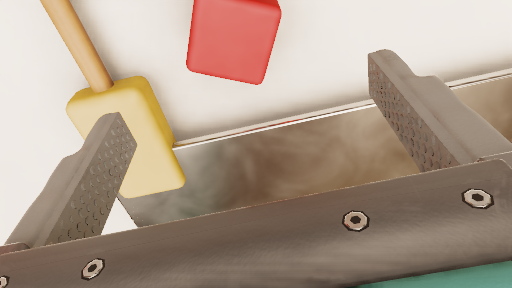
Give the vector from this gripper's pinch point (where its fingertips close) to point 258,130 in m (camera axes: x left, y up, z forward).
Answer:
(-0.007, -0.008, 0.115)

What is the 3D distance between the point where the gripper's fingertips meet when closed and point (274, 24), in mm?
64

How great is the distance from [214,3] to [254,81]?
0.052 m

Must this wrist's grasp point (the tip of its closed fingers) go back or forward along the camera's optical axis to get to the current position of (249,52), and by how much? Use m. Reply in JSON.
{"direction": "forward", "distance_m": 0.047}

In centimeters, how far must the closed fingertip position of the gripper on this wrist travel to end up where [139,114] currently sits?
12.0

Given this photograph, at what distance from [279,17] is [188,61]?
2.35 inches

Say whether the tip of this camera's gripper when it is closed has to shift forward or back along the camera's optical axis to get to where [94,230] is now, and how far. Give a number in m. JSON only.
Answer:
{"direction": "back", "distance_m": 0.037}

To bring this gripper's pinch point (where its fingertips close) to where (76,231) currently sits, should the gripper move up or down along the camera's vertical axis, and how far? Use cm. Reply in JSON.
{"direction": "down", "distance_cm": 4.7}

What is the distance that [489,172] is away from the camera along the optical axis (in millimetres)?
61

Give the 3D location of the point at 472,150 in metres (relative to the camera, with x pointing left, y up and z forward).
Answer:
(-0.053, -0.002, 0.082)

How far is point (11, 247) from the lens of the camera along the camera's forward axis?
0.089 m

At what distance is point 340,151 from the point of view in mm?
282

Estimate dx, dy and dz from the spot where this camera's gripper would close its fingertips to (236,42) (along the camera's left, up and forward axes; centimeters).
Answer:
(0.6, 4.0, 4.3)

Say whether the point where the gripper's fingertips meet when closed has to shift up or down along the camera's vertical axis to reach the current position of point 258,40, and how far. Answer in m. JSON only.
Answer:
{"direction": "up", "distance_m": 0.041}

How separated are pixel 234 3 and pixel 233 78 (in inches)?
1.75

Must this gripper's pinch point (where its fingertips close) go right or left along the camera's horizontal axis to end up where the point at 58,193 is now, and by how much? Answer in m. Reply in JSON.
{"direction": "left", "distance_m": 0.059}

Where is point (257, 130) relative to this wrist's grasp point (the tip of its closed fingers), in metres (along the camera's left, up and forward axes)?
(-0.007, -0.008, 0.115)

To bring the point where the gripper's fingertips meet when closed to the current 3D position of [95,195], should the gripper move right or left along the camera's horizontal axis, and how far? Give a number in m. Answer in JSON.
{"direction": "left", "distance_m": 0.052}

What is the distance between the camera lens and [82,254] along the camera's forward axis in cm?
6.8

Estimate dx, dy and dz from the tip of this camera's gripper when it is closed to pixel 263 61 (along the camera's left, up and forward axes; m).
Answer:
(-0.010, 0.031, 0.051)
